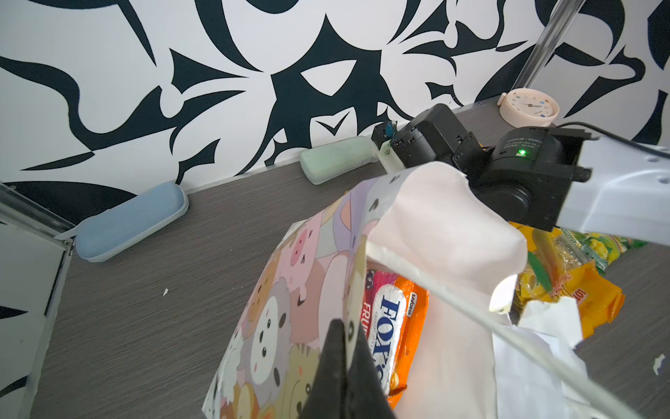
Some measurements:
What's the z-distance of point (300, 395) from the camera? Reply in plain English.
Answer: Looks like 9.4 cm.
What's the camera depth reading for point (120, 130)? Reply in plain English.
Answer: Point (120, 130) sits about 40.3 cm away.
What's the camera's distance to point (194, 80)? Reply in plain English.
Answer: 39.6 cm or so.
